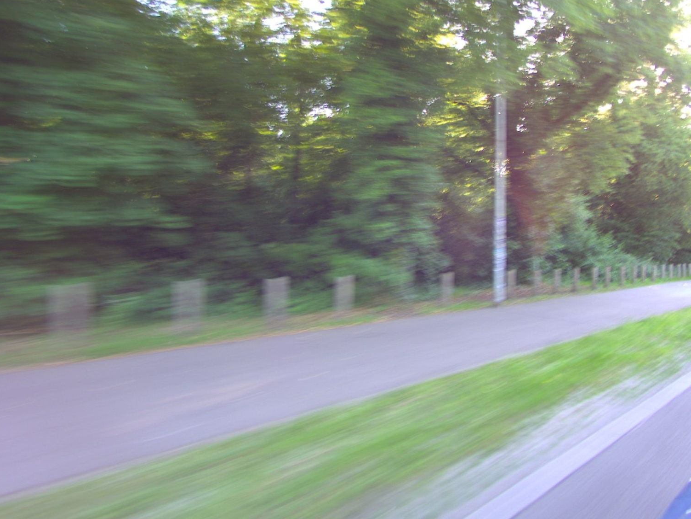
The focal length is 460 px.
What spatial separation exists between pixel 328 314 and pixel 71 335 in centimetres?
464

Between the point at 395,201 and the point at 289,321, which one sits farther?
the point at 395,201

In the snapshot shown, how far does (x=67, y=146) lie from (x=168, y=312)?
3.19 metres

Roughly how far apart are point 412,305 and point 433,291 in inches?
125

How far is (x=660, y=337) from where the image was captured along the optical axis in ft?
27.1

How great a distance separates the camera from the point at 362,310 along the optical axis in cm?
1010

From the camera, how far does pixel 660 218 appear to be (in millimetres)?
29971

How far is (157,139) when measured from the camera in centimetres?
793

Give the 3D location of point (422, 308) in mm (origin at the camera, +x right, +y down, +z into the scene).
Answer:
(1821, 1113, 10800)

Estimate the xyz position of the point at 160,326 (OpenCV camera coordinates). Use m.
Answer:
(-3.21, 1.11, 7.89)

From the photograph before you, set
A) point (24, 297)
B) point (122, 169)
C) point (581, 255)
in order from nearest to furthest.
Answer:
point (24, 297), point (122, 169), point (581, 255)

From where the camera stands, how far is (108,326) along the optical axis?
7507mm

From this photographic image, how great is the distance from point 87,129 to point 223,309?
424 centimetres

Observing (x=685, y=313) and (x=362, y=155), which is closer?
(x=362, y=155)

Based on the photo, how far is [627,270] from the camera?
2285 centimetres

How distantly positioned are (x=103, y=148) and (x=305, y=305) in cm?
513

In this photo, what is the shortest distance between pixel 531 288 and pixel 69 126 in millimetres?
14661

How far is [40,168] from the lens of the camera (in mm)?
6934

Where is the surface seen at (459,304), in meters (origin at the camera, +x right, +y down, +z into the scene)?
(2.97, 1.12, 11.89)

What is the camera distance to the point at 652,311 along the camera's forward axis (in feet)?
38.6

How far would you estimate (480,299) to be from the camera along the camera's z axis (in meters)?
12.9

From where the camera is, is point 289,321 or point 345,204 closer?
point 289,321

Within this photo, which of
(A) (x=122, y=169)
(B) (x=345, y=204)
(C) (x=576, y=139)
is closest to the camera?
(A) (x=122, y=169)
